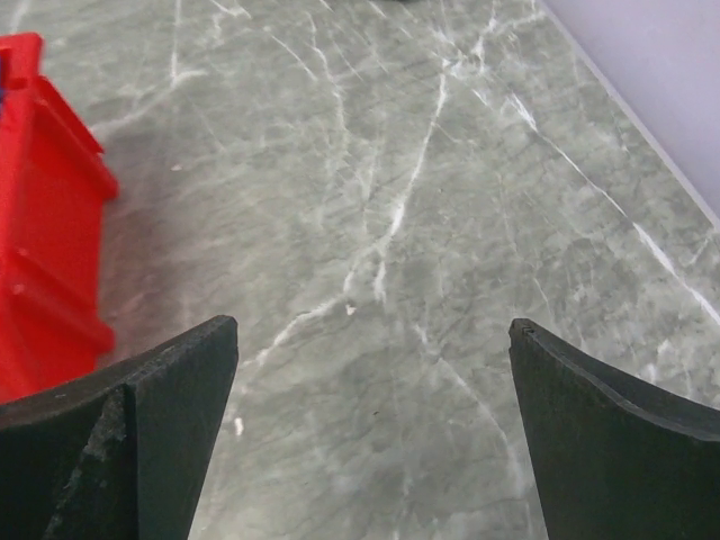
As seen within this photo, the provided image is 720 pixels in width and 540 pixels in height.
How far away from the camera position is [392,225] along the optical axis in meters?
0.259

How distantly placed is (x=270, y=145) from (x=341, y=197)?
0.057 meters

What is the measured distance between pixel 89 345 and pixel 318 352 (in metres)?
0.097

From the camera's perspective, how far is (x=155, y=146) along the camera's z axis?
29.3 cm

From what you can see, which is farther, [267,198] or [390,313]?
[267,198]

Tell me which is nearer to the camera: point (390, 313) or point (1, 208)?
point (1, 208)

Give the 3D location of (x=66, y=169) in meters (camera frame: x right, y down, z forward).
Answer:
(-0.134, -0.046, 0.230)

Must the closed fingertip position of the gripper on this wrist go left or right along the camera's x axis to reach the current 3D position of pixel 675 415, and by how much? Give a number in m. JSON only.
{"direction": "right", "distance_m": 0.045}

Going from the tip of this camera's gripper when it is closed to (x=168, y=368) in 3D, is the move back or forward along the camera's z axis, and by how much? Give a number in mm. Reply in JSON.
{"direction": "back", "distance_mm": 43}

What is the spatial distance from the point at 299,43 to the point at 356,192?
0.431 ft

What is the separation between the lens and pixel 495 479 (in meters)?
0.198

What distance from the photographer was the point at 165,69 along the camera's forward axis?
0.325 m

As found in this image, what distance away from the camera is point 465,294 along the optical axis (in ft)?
0.779

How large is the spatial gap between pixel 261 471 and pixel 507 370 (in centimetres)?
11.6

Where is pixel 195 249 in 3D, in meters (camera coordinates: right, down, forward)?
(-0.085, -0.011, 0.259)

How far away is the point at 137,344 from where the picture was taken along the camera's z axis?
0.236 metres

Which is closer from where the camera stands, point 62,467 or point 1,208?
point 62,467

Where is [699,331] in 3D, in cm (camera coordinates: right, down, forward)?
(16.2, 2.9, 22.2)

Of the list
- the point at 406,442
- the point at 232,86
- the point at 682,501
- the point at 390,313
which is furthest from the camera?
the point at 232,86

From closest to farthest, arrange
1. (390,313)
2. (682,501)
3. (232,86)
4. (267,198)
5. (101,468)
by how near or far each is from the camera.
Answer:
1. (682,501)
2. (101,468)
3. (390,313)
4. (267,198)
5. (232,86)

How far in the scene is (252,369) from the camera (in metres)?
0.226

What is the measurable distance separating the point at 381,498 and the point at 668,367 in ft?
0.467

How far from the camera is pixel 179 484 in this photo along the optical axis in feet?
0.368

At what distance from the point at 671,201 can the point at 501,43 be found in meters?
0.152

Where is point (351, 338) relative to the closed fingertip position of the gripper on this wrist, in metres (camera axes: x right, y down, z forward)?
(-0.007, 0.014, 0.081)

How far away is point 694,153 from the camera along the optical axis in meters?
0.288

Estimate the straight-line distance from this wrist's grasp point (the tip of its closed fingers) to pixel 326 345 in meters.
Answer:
0.084
